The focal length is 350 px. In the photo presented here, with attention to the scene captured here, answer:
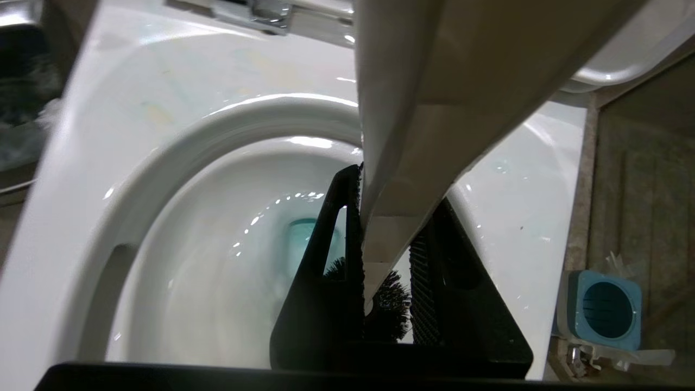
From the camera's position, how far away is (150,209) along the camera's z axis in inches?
10.91

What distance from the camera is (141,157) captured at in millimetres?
245

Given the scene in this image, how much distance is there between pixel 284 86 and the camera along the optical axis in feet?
0.883

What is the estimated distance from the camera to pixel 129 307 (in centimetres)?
28.1

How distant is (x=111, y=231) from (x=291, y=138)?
15.6 cm

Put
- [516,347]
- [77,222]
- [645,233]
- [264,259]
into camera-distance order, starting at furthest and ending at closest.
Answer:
[645,233] > [264,259] > [77,222] > [516,347]

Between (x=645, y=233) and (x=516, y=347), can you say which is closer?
(x=516, y=347)

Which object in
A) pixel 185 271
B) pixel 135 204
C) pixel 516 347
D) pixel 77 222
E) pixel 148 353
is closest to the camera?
pixel 516 347

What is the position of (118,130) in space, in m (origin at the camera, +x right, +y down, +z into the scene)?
(-0.163, -0.046, 0.247)

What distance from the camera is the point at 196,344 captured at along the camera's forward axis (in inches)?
13.23

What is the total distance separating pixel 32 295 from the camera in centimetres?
21.7

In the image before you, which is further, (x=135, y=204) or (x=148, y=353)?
(x=148, y=353)

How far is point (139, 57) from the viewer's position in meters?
0.259

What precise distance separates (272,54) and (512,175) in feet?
0.692

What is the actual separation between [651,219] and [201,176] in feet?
2.806

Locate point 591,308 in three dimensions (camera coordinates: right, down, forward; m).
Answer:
(0.361, 0.169, 0.510)

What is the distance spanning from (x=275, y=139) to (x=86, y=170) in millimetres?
141

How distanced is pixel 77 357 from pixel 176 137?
6.48 inches

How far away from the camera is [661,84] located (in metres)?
0.634

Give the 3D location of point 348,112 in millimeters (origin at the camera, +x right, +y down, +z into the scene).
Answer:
(1, -66, 278)

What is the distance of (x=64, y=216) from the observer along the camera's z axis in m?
0.230

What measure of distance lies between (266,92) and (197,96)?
0.050 m

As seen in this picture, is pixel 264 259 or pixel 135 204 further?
pixel 264 259
